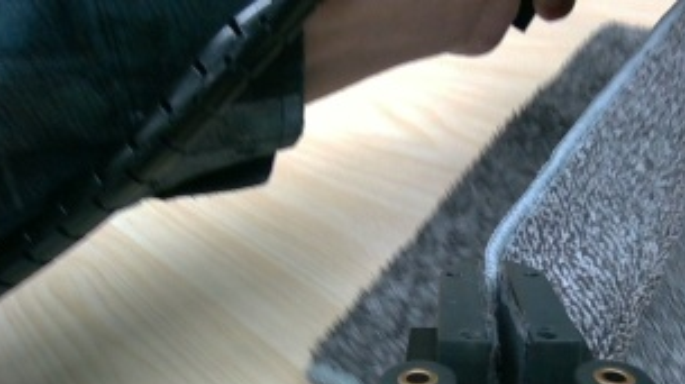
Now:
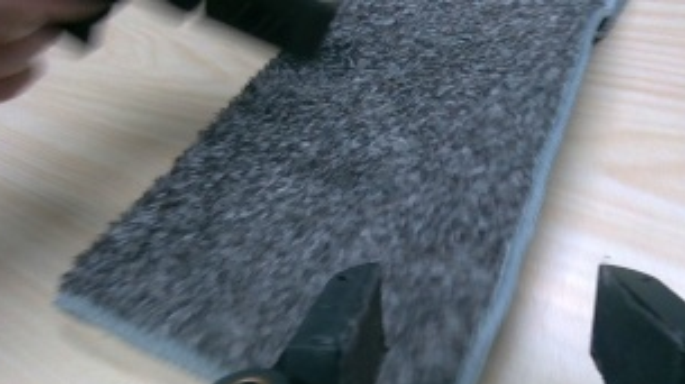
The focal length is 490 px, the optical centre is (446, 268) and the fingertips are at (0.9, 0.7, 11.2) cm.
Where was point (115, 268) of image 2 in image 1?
[373, 343]
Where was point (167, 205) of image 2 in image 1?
[417, 278]
